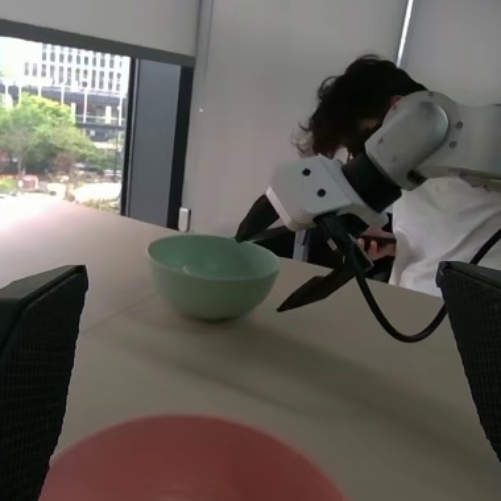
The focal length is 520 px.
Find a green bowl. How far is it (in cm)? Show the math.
Position in the image: (232, 285)
Endpoints: (153, 277), (276, 277)
Span in the image = 276 - 153 = 123 px
Physical span ≈ 11.3 cm
Distance from the camera = focal length * physical span / span in the image = 520 * 11.3 / 123 = 47.8 cm
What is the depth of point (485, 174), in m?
0.321
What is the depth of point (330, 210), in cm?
34.5
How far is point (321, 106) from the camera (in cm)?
84.5
